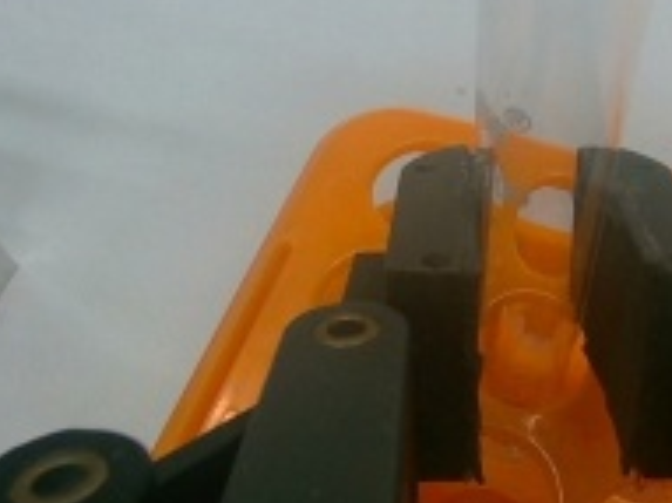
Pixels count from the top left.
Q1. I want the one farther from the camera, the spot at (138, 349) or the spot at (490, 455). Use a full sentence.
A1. Of the spot at (138, 349) and the spot at (490, 455), the one farther from the camera is the spot at (138, 349).

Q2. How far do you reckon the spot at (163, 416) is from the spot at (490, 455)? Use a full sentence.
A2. The spot at (163, 416) and the spot at (490, 455) are 0.09 m apart.

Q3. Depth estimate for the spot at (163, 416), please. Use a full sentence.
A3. The distance from the camera to the spot at (163, 416) comes out to 0.16 m.

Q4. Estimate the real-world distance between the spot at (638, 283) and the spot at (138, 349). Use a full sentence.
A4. A string stretched from the spot at (638, 283) to the spot at (138, 349) would measure 0.12 m.

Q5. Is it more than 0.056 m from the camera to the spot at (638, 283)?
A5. Yes

